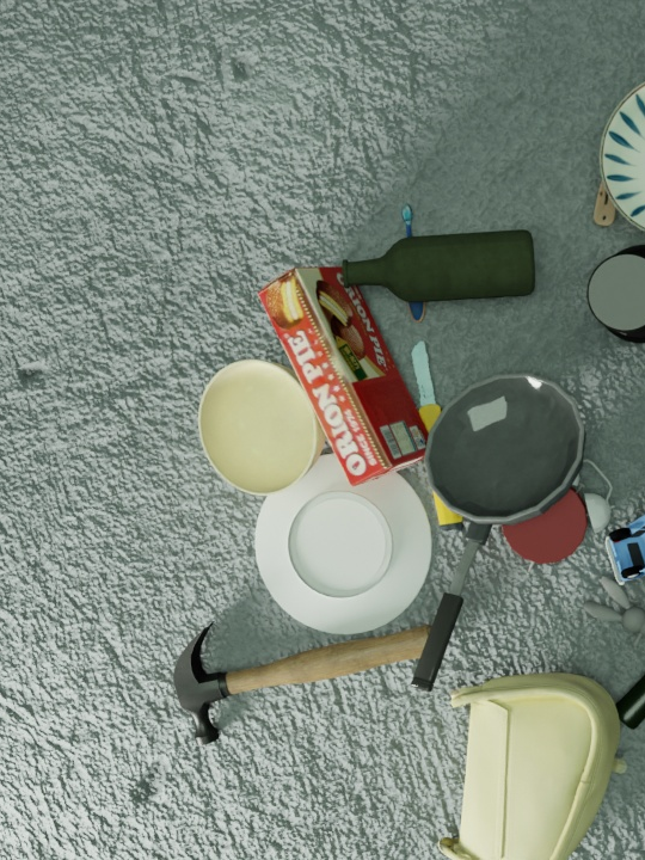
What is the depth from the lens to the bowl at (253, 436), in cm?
122.6
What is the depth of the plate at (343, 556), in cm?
125.3
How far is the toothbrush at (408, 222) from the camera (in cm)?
123.5
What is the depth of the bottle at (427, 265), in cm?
119.2
